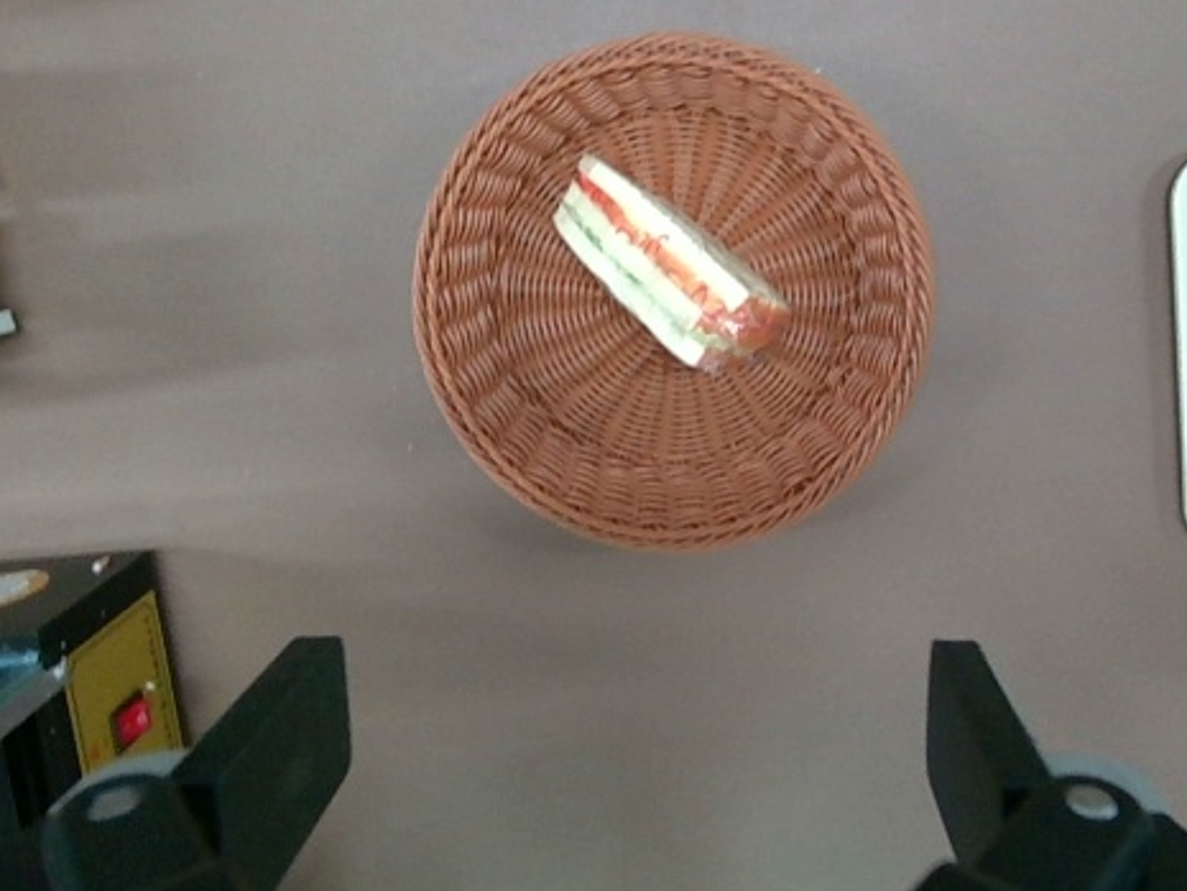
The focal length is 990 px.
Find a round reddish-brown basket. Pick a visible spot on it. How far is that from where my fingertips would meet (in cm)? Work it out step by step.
Where the fingertips would meet: at (645, 654), depth ≈ 16.3 cm
Round reddish-brown basket: at (491, 379), depth ≈ 58.9 cm
Ahead = object depth − fingertip depth = 58.9 − 16.3 = 42.6 cm
Right of the fingertips ≈ -12.3 cm
Down from the fingertips ≈ -2.8 cm
Distance = √(ahead² + right² + down²) = √(42.6² + (-12.3)² + (-2.8)²) = 44.4 cm
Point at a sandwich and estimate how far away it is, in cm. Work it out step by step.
Position in the image: (662, 261)
Edges: (628, 310), (693, 228)
Size in pixels = √((693 − 628)² + (310 − 228)²) = 105 px
True size ≈ 5.4 cm
Distance = focal length × true size ÷ size in pixels = 990 × 5.4 ÷ 105 = 50.9 cm
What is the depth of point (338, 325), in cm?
60.9
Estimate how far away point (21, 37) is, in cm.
57.6
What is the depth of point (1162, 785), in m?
0.682
